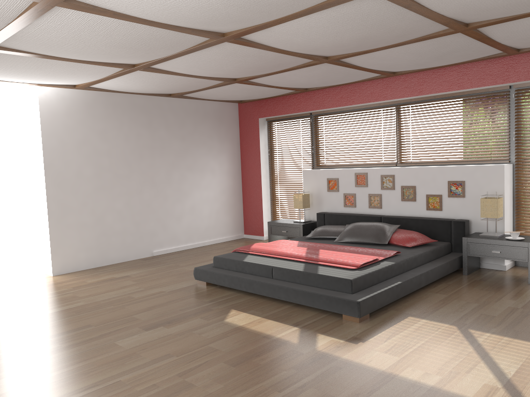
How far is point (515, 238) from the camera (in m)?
4.817
